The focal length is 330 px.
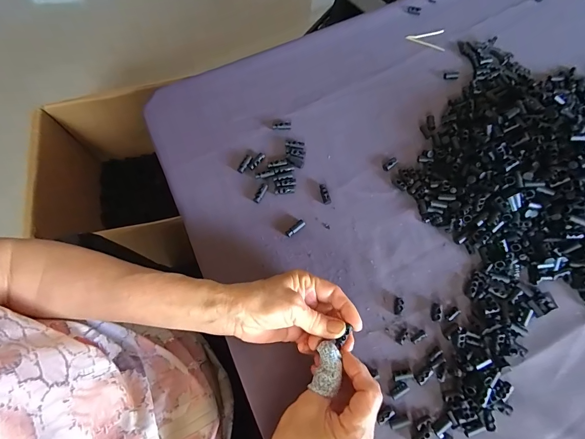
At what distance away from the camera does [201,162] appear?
1.355 ft

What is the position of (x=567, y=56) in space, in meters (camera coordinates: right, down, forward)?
(0.403, -0.238, 0.483)

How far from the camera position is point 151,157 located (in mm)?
1005

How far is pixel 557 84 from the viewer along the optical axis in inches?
17.49

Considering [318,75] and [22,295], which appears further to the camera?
[318,75]

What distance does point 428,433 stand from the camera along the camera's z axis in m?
0.30

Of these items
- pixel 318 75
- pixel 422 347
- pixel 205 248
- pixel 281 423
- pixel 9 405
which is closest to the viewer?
pixel 9 405

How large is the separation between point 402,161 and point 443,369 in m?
0.24

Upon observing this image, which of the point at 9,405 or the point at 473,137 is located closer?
the point at 9,405

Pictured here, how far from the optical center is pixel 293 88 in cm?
46.2

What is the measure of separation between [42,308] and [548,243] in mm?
505

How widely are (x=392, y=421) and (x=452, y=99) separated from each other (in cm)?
39.5

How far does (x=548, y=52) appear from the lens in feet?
1.61

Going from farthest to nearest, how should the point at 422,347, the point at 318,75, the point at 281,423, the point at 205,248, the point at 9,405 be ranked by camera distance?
the point at 318,75 → the point at 205,248 → the point at 422,347 → the point at 281,423 → the point at 9,405

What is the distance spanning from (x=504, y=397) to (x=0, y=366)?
400 mm

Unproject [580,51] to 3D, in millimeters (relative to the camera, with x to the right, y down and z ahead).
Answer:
(423, -247, 484)

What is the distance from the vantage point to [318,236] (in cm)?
38.3

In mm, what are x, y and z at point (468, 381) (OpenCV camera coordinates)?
(168, 154, 315)

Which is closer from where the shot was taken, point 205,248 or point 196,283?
point 196,283

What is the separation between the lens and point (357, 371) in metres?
0.28

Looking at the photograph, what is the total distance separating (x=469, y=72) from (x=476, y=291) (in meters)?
0.31

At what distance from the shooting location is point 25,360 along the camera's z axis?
0.698 ft

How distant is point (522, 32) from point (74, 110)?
91.9 cm
